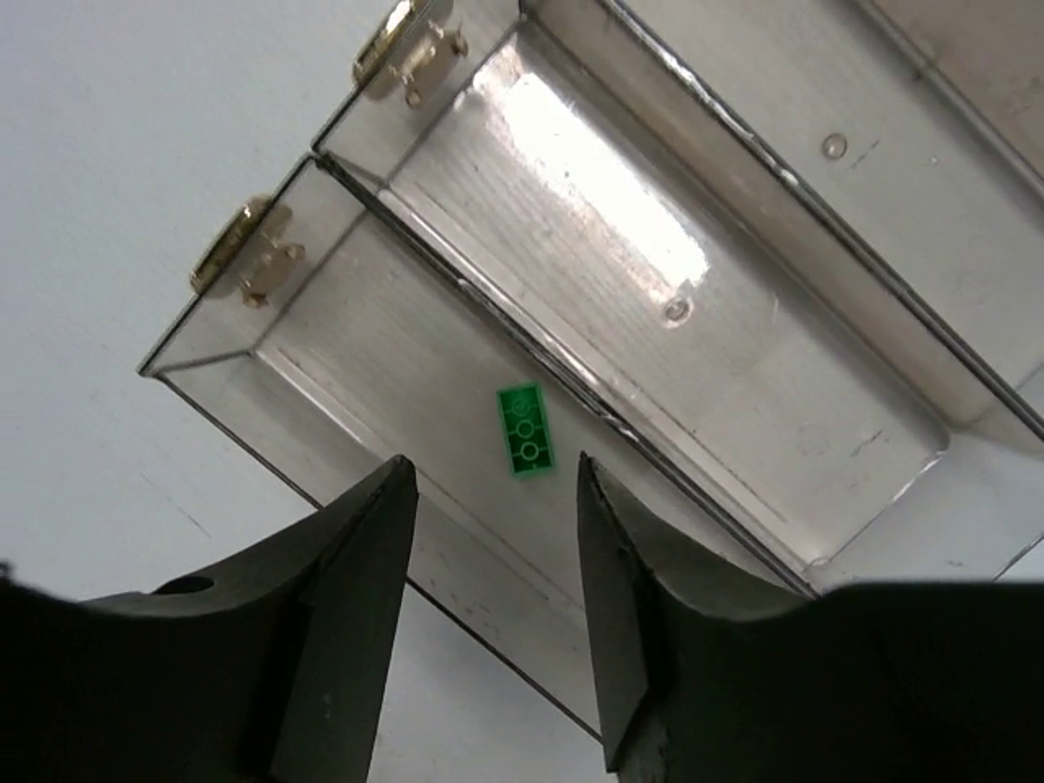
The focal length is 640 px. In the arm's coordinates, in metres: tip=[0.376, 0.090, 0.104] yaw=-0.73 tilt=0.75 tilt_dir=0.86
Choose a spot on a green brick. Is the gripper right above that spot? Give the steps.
Green brick: pixel (527, 436)
Where the gripper would land: (508, 414)
Offset right in the picture ~ 0.007 m
Offset up in the picture ~ -0.007 m
Picture right, in the arm's axes = (cos(yaw), sin(yaw)) = (cos(-0.73), sin(-0.73)) = (0.745, -0.667)
Picture up, in the arm's axes = (-sin(yaw), cos(yaw)) = (0.667, 0.745)
Move = offset right * picture right + offset up * picture up = 0.007 * (0.745, -0.667) + (-0.007) * (0.667, 0.745) = (0.001, -0.010) m
Target = tip + move = (0.376, 0.090) + (0.001, -0.010) = (0.377, 0.080) m
Distance to move = sqrt(0.001**2 + (-0.010)**2) = 0.010 m
Lined up (within 0.02 m)? 0.010 < 0.02, so yes
